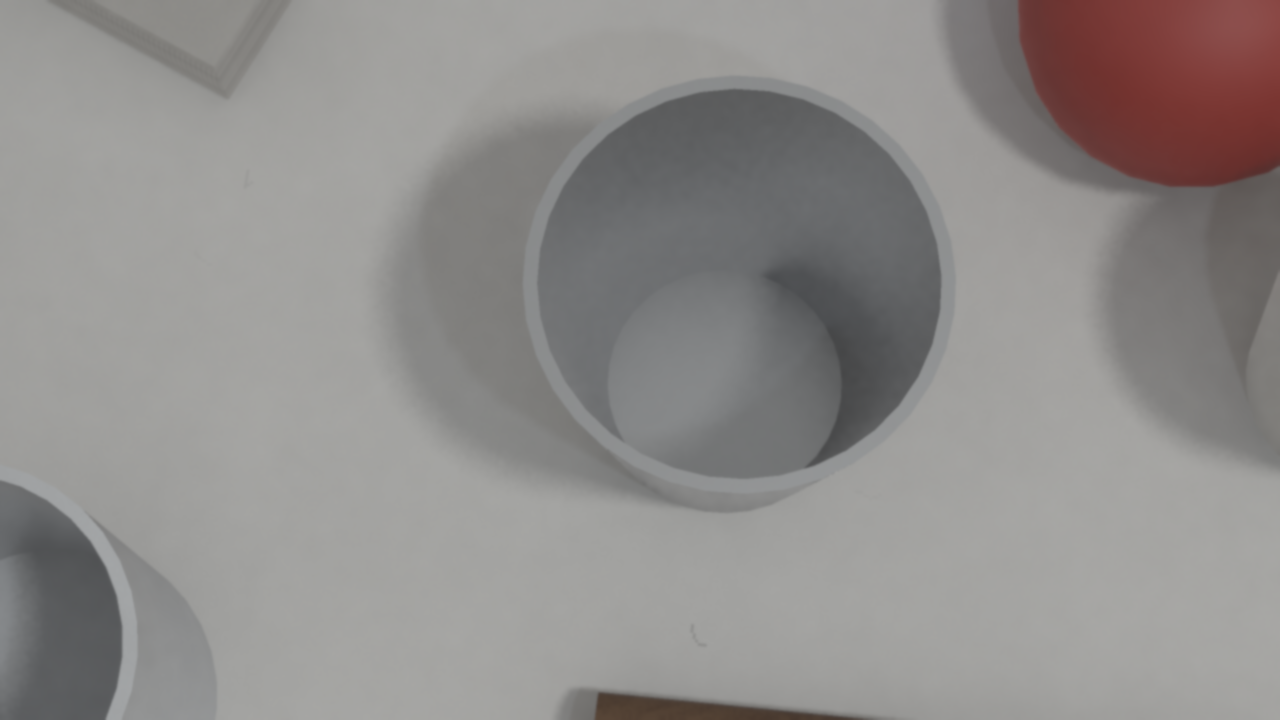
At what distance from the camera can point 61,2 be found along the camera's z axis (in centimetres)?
64.2

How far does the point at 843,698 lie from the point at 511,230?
0.142 metres

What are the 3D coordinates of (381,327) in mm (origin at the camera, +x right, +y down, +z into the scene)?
(-64, -8, 629)

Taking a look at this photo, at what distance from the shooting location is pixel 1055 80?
1.952 ft

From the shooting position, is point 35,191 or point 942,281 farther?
point 35,191

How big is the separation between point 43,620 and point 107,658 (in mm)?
18

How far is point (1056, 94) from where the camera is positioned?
597 millimetres

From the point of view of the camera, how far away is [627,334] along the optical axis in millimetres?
625

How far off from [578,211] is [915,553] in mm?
130

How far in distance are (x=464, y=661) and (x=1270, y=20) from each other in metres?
0.239

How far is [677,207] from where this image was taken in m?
0.590

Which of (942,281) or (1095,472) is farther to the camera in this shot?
(1095,472)

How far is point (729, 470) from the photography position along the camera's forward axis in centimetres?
61.7

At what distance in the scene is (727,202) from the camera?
592 mm

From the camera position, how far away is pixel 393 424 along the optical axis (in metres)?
0.623

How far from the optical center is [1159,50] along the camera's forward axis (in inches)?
22.51

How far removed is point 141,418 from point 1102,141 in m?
0.242

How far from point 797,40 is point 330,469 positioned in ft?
0.527

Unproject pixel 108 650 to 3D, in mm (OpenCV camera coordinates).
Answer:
(-127, 69, 606)

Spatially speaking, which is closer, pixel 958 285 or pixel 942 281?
pixel 942 281

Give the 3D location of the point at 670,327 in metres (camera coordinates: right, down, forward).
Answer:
(0.008, -0.008, 0.625)
